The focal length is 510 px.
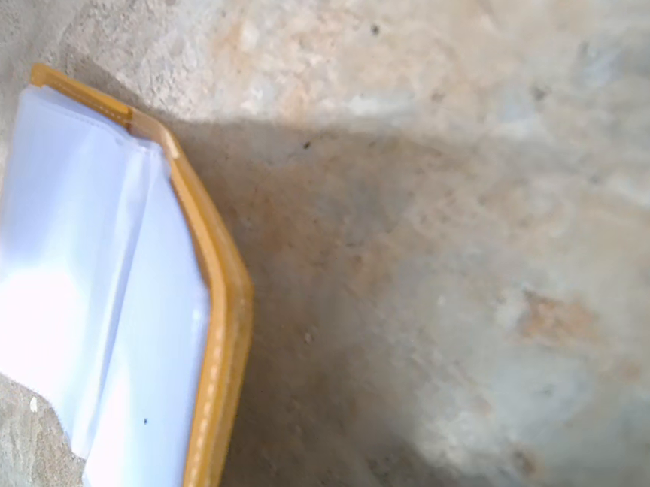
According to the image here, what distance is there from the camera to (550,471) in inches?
3.08

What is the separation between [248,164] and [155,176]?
29 mm

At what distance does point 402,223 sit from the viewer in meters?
0.091

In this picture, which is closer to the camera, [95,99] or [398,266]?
[398,266]

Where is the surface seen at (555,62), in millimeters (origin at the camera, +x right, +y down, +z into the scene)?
(28, -22, 78)

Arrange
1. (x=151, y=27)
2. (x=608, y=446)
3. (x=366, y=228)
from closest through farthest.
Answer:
(x=608, y=446) → (x=366, y=228) → (x=151, y=27)

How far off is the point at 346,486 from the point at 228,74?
86 millimetres

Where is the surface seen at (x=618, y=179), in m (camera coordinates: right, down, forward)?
(0.034, -0.007, 0.074)

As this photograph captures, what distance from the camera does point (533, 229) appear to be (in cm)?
8.0

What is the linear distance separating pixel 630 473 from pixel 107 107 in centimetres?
14.4

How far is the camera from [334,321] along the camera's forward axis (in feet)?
0.327

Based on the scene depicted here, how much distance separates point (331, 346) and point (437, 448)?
0.079 feet

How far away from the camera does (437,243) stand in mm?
88

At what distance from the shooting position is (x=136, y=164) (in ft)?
0.423

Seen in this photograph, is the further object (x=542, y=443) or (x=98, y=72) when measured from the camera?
(x=98, y=72)

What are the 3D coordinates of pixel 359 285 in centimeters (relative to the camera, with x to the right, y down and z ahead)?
(0.5, 0.7, 9.6)

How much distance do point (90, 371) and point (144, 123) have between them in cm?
7.3

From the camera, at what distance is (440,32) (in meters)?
0.088

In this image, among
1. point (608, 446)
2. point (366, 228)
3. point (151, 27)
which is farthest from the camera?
point (151, 27)

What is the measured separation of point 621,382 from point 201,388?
61mm

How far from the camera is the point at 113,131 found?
139mm

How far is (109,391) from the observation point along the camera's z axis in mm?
136

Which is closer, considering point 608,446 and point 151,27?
point 608,446
